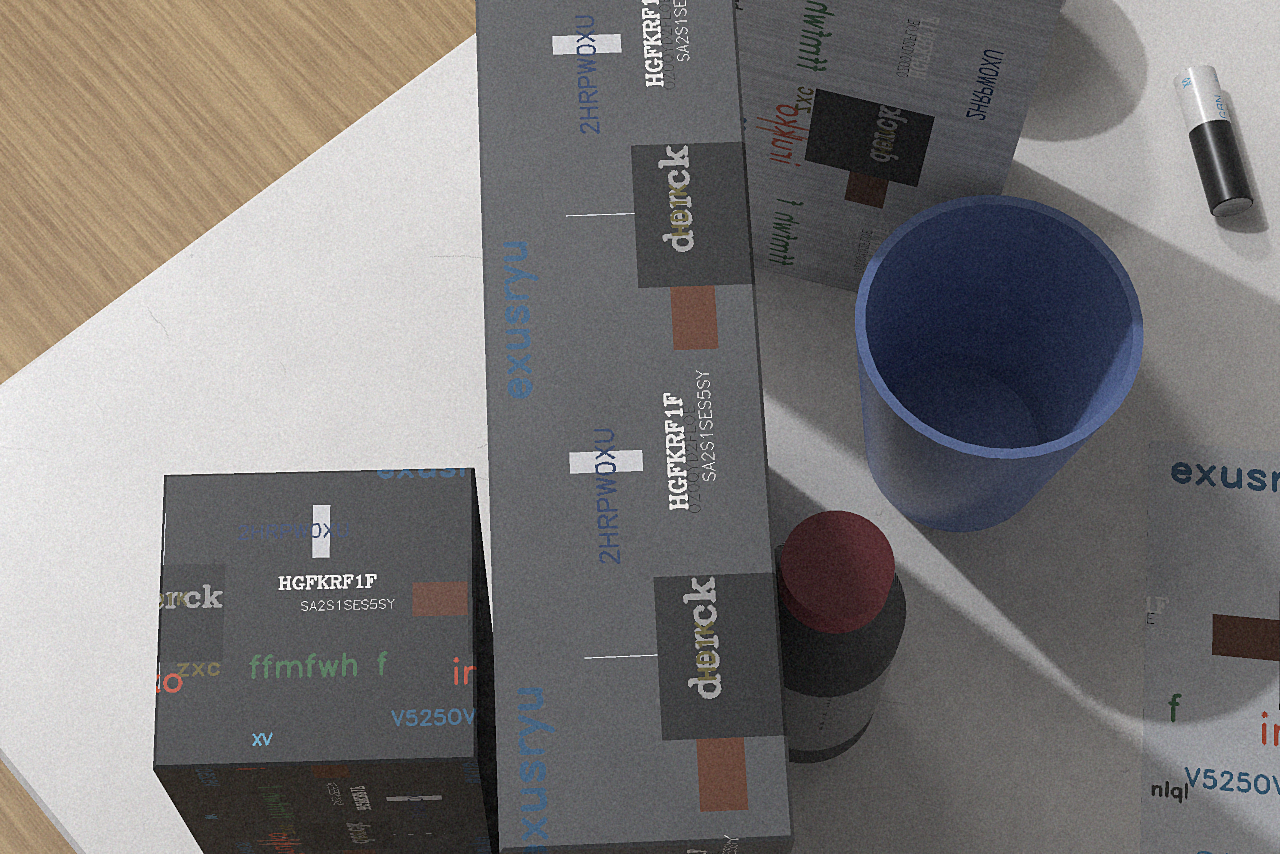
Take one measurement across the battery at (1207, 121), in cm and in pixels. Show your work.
True size ≈ 5.2 cm
Edge pixels: (1191, 67), (1234, 214)
Size in the image = √((1234 - 1191)² + (214 - 67)²) = 153 px
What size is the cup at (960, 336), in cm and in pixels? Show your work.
True size ≈ 8.1 cm
Edge pixels: (874, 254), (1077, 449)
Size in the image = √((1077 - 874)² + (449 - 254)²) = 281 px
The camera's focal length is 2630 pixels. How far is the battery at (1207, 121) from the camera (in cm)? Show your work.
Distance = focal length · true size / size in the image = 2630 · 5.2 / 153 = 89.4 cm
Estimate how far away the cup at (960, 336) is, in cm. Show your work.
Distance = focal length · true size / size in the image = 2630 · 8.1 / 281 = 75.8 cm
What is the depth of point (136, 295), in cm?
84.7
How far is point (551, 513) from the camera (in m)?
0.521
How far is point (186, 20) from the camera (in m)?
1.583
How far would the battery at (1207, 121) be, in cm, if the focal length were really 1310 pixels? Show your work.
Distance = focal length · true size / size in the image = 1310 · 5.2 / 153 = 44.5 cm
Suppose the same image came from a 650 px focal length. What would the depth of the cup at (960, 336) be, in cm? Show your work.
Distance = focal length · true size / size in the image = 650 · 8.1 / 281 = 18.7 cm
